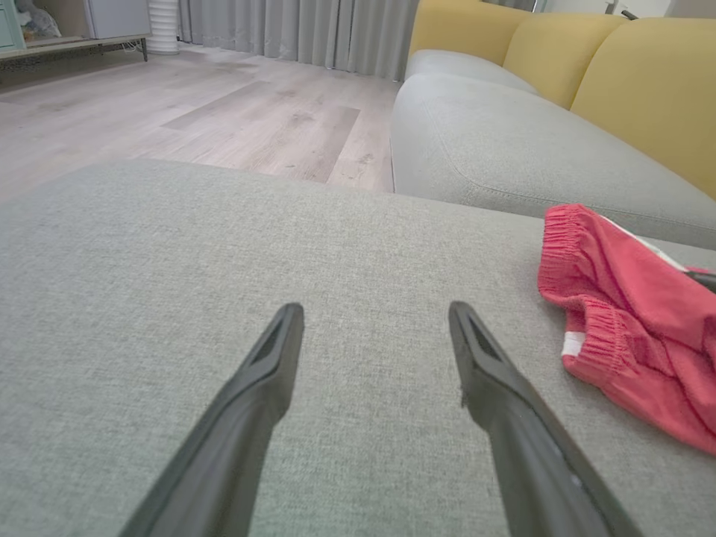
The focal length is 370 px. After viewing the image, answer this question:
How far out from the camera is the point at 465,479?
0.136 metres

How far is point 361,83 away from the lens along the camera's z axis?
2.888m

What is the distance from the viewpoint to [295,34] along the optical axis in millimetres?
3183

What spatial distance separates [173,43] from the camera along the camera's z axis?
2686mm

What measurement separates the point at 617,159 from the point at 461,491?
766 millimetres

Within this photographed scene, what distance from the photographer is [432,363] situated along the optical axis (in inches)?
7.08

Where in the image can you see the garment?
(643,327)

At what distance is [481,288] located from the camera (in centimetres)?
23.6

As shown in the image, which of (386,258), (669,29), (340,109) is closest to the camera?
(386,258)

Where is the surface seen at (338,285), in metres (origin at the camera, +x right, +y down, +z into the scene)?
(-0.012, 0.010, 0.223)

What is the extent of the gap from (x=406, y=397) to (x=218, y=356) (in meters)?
0.089

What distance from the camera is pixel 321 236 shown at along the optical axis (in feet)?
0.884

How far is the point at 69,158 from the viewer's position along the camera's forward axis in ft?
3.815

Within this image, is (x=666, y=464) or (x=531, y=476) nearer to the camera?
(x=531, y=476)

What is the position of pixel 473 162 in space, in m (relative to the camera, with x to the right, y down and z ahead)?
(0.189, -0.174, 0.598)

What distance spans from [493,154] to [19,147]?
4.722 ft

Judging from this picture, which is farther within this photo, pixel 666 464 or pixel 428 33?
pixel 428 33

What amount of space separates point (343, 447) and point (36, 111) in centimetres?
193.0
